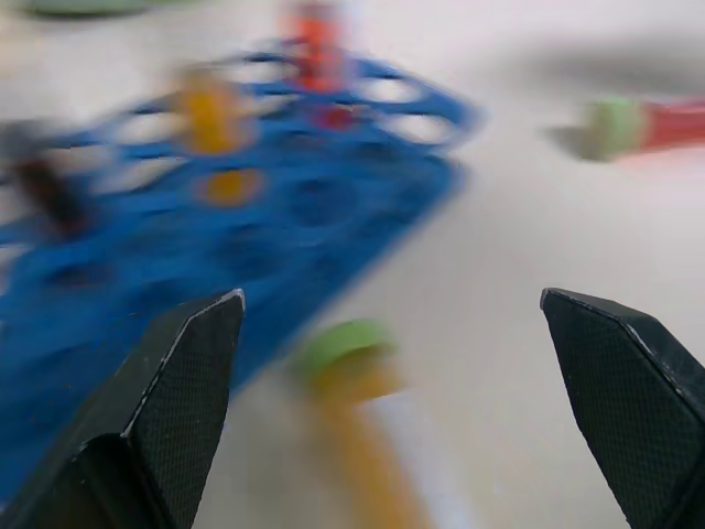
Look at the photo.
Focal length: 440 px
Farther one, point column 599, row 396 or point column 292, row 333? point column 292, row 333
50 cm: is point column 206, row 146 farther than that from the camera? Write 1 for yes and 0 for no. 0
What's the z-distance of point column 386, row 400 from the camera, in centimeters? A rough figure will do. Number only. 16
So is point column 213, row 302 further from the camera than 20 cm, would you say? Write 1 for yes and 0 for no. 0
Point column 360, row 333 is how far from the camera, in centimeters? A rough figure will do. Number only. 16
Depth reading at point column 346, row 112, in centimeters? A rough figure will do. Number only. 22
